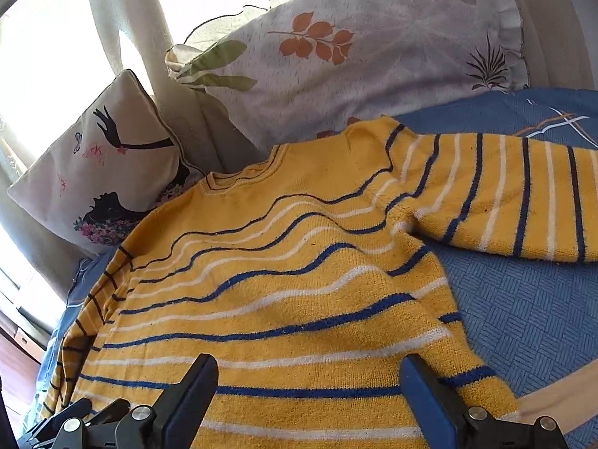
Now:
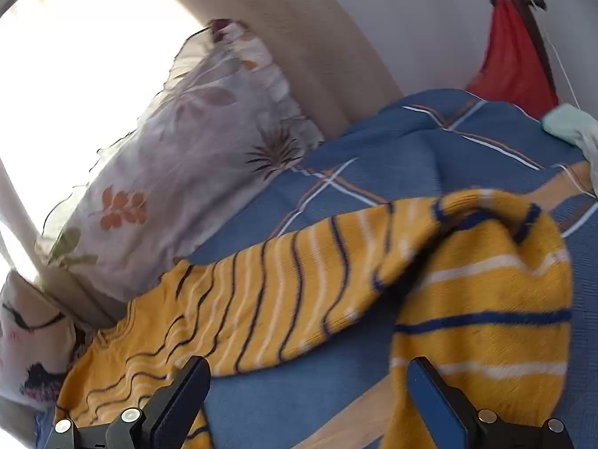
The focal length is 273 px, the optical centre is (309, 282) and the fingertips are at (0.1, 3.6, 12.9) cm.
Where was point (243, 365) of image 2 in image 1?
[527, 248]
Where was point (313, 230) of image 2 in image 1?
[593, 153]
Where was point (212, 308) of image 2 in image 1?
[449, 173]
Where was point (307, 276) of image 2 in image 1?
[581, 191]
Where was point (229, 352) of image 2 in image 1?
[494, 227]
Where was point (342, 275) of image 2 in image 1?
out of view
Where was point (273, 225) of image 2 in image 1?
[512, 130]
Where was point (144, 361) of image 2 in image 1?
[317, 204]
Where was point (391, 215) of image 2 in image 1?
out of view
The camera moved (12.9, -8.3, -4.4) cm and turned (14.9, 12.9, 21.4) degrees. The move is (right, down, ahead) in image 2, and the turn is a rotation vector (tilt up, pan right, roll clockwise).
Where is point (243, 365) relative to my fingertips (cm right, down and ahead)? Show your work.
In image 1: (527, 248)
Lens distortion: too large to triangulate
Depth by eye ≈ 18.4 cm
Right of the camera ≈ -4.7 cm
Down from the camera ≈ 5.9 cm
From the fingertips = (right, down, depth) - fingertips = (-4.7, 5.9, 18.4) - (0.1, 3.6, 12.9) = (-4.8, 2.3, 5.5) cm
Between the fingers? no
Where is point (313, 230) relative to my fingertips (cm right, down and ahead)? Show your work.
In image 1: (593, 153)
Lens distortion: too large to triangulate
Depth by eye ≈ 20.1 cm
Right of the camera = (x - centre x) × depth / focal length = (313 - 309) × 20.1 / 273 = 0.3 cm
Down from the camera = (y - centre y) × depth / focal length = (230 - 282) × 20.1 / 273 = -3.8 cm
From the fingertips = (right, down, depth) - fingertips = (0.3, -3.8, 20.1) - (0.1, 3.6, 12.9) = (0.2, -7.4, 7.2) cm
Between the fingers? no
